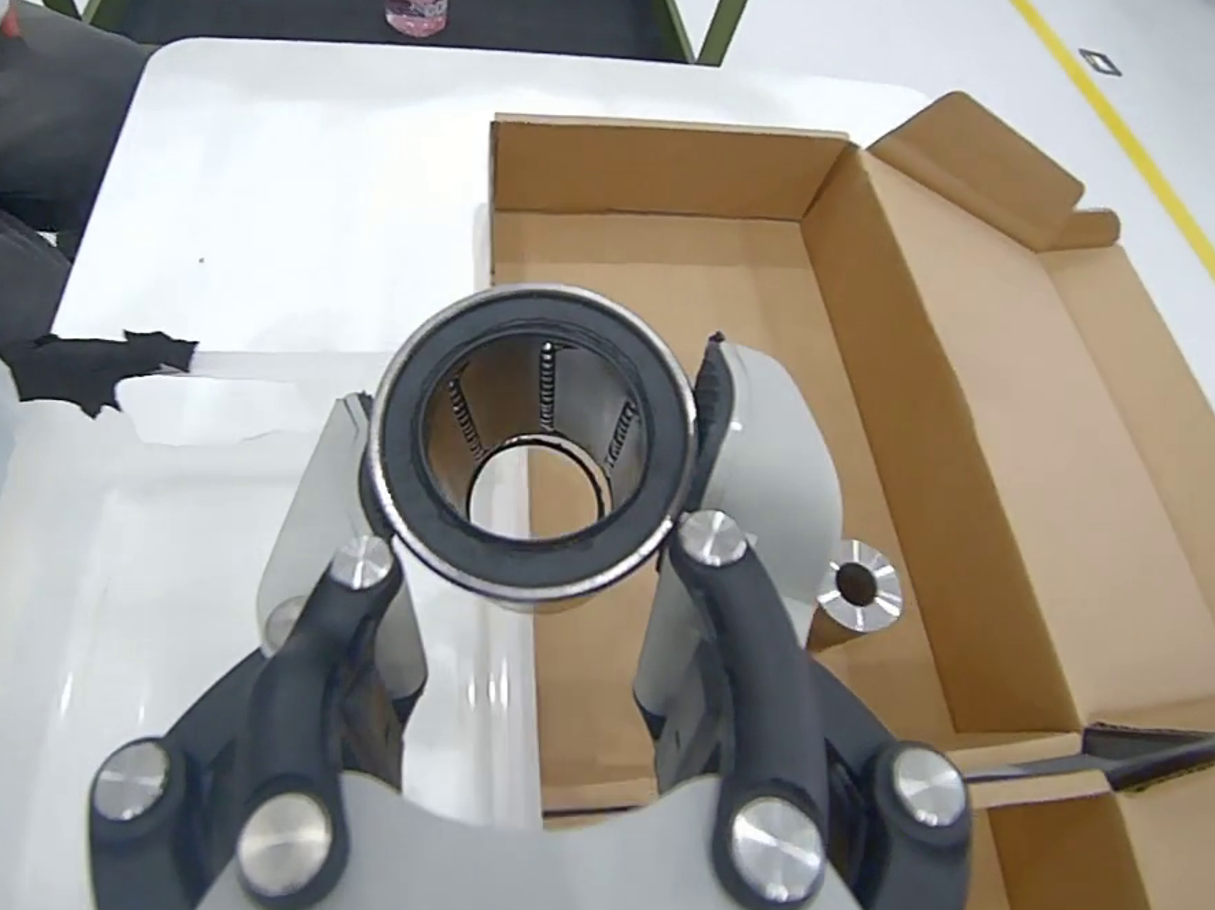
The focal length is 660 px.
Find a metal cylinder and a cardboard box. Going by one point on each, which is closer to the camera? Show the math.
Metal cylinder: pixel (860, 589), depth ≈ 27.0 cm
Cardboard box: pixel (1025, 439), depth ≈ 30.4 cm
Depths: 27.0 < 30.4
Answer: metal cylinder
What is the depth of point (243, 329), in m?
0.35
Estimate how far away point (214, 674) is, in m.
0.27
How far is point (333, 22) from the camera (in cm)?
75.9
